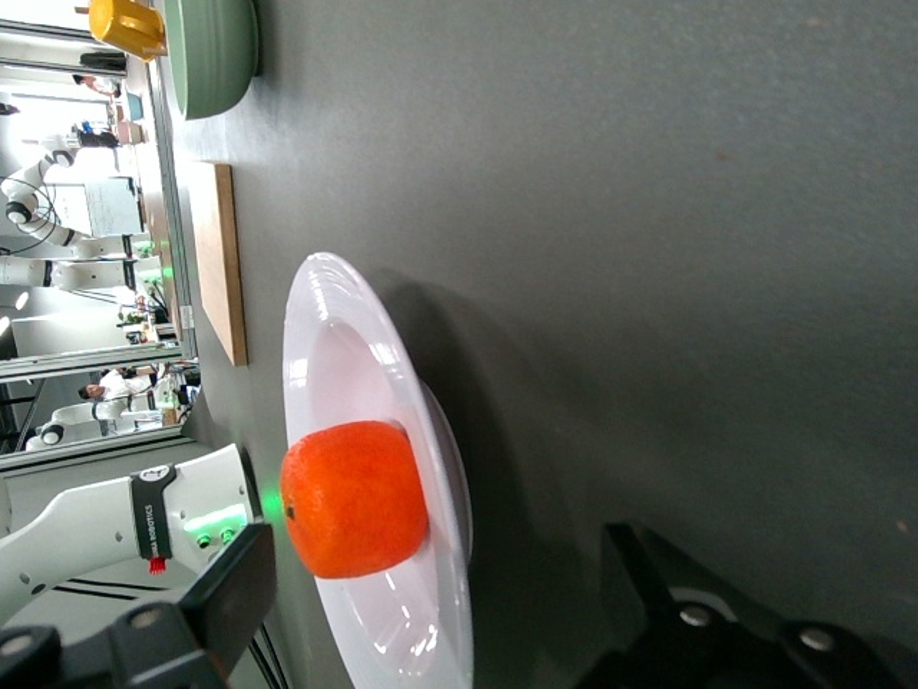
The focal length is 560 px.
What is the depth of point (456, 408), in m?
0.224
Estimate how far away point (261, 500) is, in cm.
72.1
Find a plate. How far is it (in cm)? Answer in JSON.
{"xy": [399, 620], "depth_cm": 25.8}
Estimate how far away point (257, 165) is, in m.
0.481
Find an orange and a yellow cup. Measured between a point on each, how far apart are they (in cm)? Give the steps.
Orange: pixel (352, 494), depth ≈ 21.2 cm
Yellow cup: pixel (125, 25), depth ≈ 75.7 cm
Offset across the image ≈ 65.4 cm
Depth offset = 75.7 − 21.2 = 54.5 cm
Distance = √(offset across the image² + depth offset²) = √(65.4² + 54.5²) = 85.1 cm
